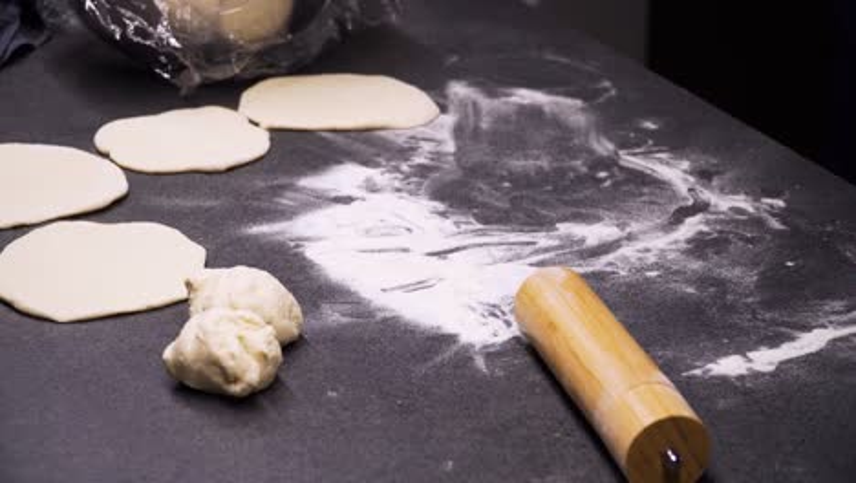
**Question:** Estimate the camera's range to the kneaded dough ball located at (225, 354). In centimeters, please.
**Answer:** Approx. 137.1 cm.

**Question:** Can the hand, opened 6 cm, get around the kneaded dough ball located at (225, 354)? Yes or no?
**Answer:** No.

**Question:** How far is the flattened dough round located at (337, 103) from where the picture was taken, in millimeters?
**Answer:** Approx. 1874 mm.

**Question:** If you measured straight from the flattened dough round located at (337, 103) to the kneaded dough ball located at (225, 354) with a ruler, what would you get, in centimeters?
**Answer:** Approx. 55.4 cm.

